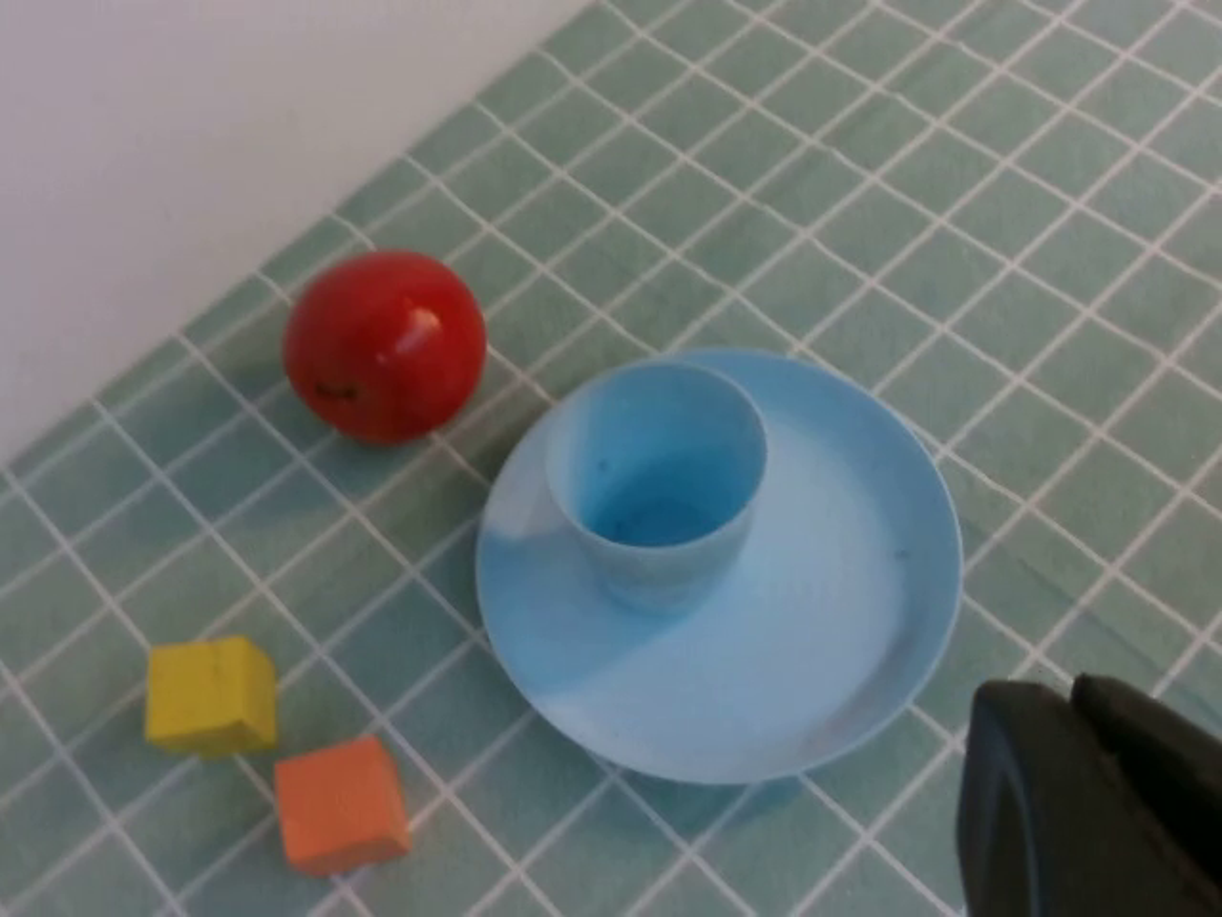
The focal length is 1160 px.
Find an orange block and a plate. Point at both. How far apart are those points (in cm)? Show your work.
Orange block: at (340, 805), depth: about 40.0 cm
Plate: at (831, 595), depth: about 45.7 cm
Offset in the image plane: about 19.1 cm
Depth offset = 45.7 - 40.0 = 5.7 cm
Total distance = sqrt(offset in the image plane^2 + depth offset^2) = sqrt(19.1^2 + 5.7^2) = 19.9 cm
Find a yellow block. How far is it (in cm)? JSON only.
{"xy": [212, 694], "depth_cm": 41.8}
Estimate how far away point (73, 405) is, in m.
0.525
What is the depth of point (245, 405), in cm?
52.2
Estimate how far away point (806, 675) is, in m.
0.441
